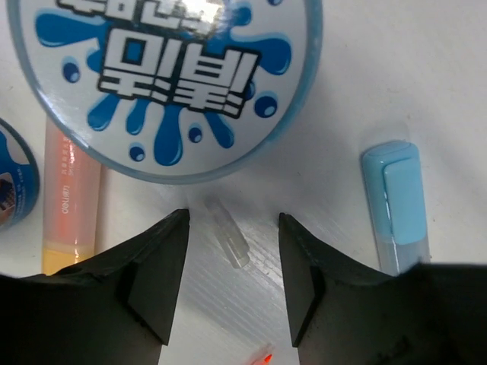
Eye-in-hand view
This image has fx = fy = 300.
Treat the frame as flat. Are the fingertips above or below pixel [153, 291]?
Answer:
Above.
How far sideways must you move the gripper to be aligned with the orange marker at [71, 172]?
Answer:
Left 0.069 metres.
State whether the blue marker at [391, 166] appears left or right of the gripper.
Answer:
Right.
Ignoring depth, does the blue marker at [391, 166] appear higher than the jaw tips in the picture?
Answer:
Yes.
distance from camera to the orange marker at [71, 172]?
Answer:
~0.130 metres.
